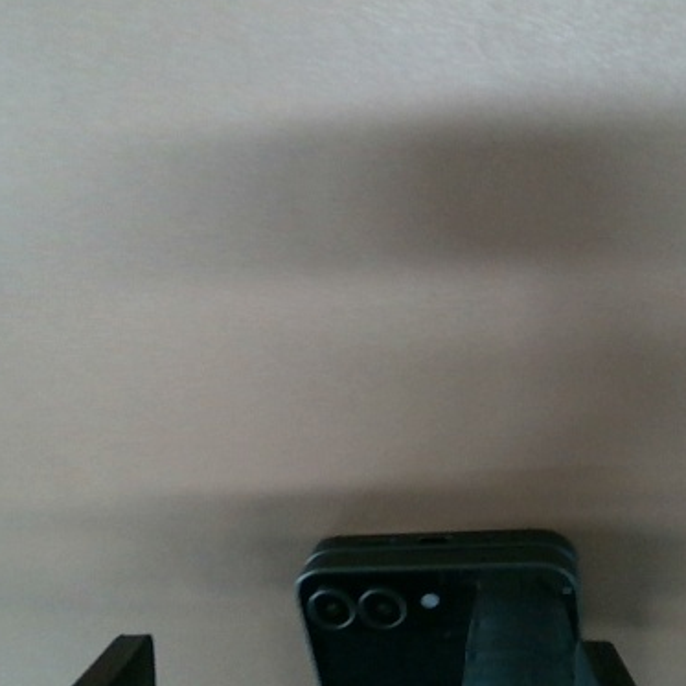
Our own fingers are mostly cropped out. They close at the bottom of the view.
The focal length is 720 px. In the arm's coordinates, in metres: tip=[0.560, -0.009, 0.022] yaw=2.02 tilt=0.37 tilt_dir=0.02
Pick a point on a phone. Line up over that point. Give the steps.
Phone: pixel (440, 633)
Going straight down, the gripper lands at: (380, 610)
Offset right in the image ~ 0.016 m
Offset up in the image ~ -0.006 m
Image right, in the arm's axes = (cos(yaw), sin(yaw)) = (cos(2.02), sin(2.02)) = (-0.434, 0.901)
Image up, in the arm's axes = (-sin(yaw), cos(yaw)) = (-0.901, -0.434)
Move = offset right * image right + offset up * image up = 0.016 * (-0.434, 0.901) + (-0.006) * (-0.901, -0.434) = (-0.002, 0.017) m
Target = tip + move = (0.560, -0.009) + (-0.002, 0.017) = (0.558, 0.008) m
Distance to move = sqrt((-0.002)**2 + 0.017**2) = 0.017 m
Lined up to begin with (within 0.02 m)? 0.017 < 0.02, so yes
